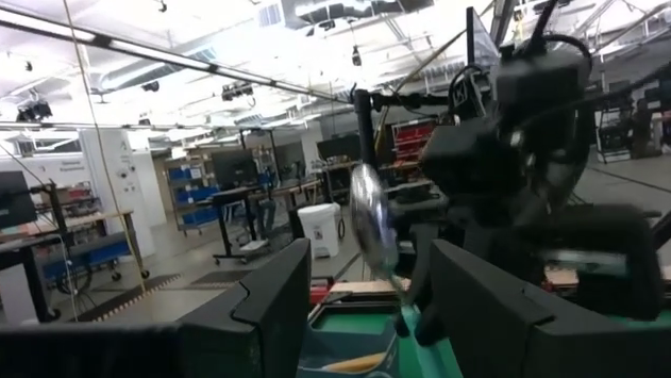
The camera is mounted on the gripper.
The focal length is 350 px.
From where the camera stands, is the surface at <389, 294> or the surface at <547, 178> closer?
surface at <547, 178>
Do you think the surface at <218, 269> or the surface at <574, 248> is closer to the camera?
surface at <574, 248>
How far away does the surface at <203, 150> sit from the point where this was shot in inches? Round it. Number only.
221
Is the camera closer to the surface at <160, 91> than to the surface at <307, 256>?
Nope.
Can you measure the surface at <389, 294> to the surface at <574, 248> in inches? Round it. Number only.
24
